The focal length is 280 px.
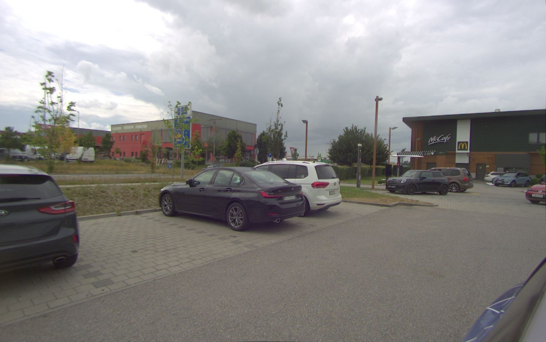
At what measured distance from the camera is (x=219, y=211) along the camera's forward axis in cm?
704

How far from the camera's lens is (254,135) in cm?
7992

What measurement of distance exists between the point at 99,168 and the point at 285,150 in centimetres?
4929

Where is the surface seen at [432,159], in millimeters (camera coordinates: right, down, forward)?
(25687, -1258, 44493)

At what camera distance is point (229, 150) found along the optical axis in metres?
59.4

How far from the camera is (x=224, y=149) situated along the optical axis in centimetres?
5826

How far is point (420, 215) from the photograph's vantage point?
8721mm

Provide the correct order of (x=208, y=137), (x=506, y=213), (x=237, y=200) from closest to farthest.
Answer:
(x=237, y=200), (x=506, y=213), (x=208, y=137)

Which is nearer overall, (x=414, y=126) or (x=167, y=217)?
(x=167, y=217)

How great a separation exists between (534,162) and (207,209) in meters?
47.7

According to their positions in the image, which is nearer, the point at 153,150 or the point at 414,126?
the point at 153,150

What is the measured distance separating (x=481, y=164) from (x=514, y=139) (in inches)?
190

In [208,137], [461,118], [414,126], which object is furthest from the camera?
[208,137]

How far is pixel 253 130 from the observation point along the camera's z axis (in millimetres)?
79175

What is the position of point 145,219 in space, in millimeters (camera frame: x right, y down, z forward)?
(-3401, 1354, 7767)

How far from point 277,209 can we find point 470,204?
10.2 meters

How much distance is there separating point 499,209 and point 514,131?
127 feet

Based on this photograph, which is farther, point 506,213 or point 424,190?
point 424,190

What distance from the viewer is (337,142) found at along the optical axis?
36023 mm

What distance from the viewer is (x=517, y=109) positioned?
37424 mm

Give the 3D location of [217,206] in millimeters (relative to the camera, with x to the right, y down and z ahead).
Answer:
(-1252, 902, 6886)

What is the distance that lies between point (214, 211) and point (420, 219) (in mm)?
5780

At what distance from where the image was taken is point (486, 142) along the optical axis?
40.7 metres
